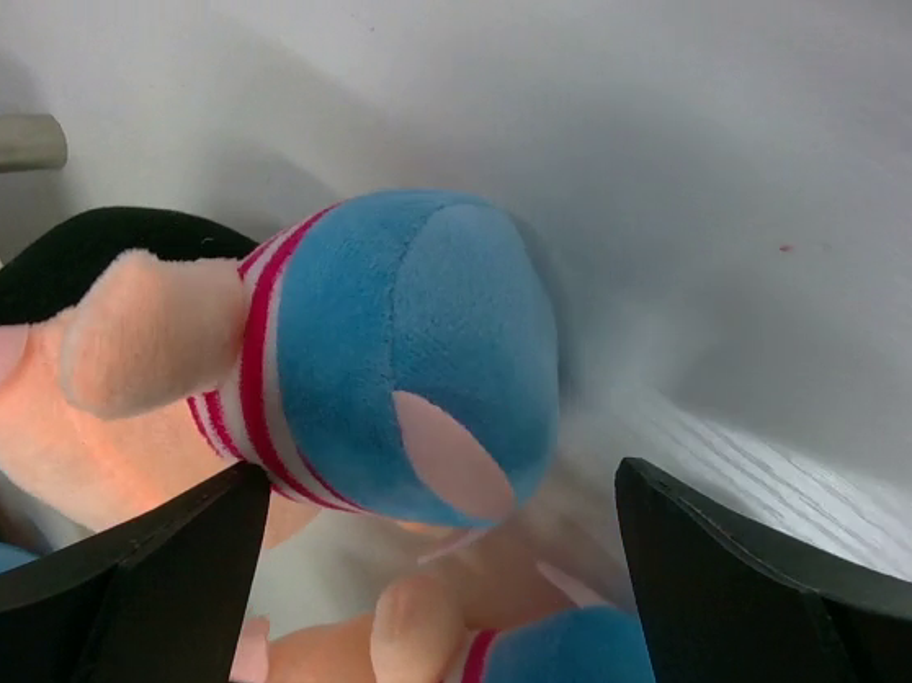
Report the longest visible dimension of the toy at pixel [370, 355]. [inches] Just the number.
3.5
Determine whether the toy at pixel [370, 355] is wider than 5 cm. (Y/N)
Y
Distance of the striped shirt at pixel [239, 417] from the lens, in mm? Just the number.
127
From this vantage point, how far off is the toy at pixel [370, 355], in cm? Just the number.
10.9
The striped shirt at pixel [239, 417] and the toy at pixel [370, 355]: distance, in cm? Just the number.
3.5
